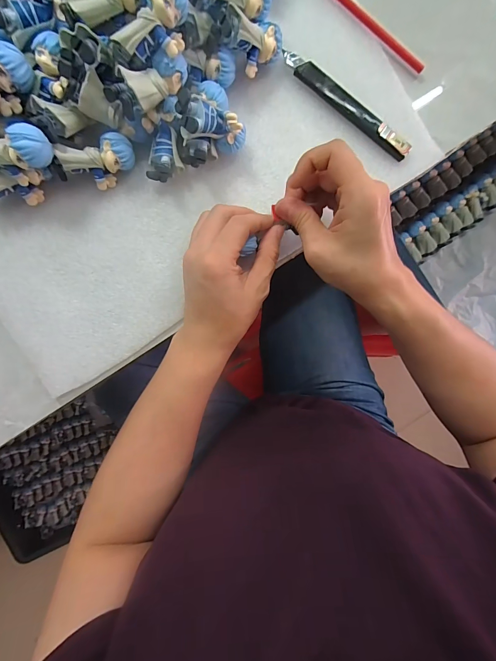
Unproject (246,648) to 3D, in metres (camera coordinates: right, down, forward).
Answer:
(0.000, 0.153, 0.156)

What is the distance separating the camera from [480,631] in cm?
14.0

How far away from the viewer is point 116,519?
9.85 inches

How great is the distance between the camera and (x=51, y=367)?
270 millimetres

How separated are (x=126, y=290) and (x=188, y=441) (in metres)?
0.140

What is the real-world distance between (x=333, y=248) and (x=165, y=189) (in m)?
0.154

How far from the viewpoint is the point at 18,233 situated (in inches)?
10.57

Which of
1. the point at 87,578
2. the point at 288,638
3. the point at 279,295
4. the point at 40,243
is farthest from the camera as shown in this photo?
the point at 279,295

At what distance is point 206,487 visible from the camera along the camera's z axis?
25.5 centimetres

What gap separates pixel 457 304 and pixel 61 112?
0.600 meters

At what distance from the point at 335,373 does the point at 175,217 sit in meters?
0.320

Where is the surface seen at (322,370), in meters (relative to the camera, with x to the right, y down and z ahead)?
(0.111, 0.059, 0.482)

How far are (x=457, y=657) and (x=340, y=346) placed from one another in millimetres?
371

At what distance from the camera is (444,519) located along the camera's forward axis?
186 millimetres

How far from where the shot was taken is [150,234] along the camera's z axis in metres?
0.278

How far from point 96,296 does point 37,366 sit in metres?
0.075

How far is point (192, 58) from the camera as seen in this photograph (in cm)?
25.2

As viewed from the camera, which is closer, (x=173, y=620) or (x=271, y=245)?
(x=173, y=620)

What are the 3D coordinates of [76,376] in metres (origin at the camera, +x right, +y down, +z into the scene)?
(-0.144, 0.039, 0.272)

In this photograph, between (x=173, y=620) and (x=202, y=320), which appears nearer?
(x=173, y=620)

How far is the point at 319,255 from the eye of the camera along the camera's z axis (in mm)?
234

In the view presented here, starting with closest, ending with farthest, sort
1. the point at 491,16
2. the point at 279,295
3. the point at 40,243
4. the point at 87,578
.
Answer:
1. the point at 87,578
2. the point at 40,243
3. the point at 491,16
4. the point at 279,295

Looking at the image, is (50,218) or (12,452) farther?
(12,452)
